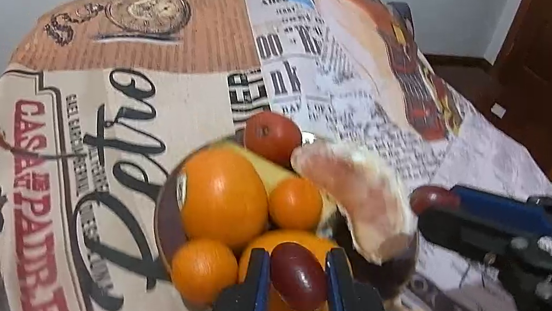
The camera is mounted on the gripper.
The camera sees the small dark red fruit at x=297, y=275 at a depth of 12.0 cm.
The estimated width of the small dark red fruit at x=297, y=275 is 2.0 cm.
